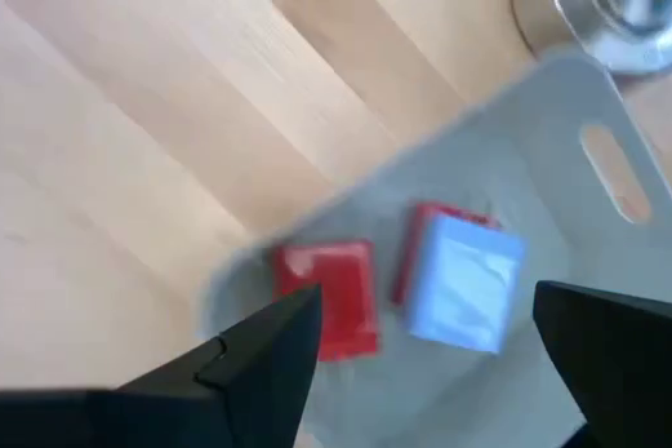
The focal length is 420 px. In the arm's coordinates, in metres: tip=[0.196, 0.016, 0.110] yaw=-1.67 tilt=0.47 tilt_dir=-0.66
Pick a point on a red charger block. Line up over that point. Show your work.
Red charger block: at (334, 265)
Going straight down, the gripper lands at: (366, 274)
Offset right in the image ≈ -0.015 m
Offset up in the image ≈ 0.005 m
Image right, in the arm's axes = (cos(yaw), sin(yaw)) = (cos(-1.67), sin(-1.67)) = (-0.099, -0.995)
Image up, in the arm's axes = (-sin(yaw), cos(yaw)) = (0.995, -0.099)
Move = offset right * image right + offset up * image up = -0.015 * (-0.099, -0.995) + 0.005 * (0.995, -0.099) = (0.006, 0.014) m
New position = tip + move = (0.196, 0.016) + (0.006, 0.014) = (0.202, 0.030) m
Length of the move = sqrt(0.006^2 + 0.014^2) = 0.015 m
Lined up to begin with (within 0.02 m)? 0.015 < 0.02, so yes
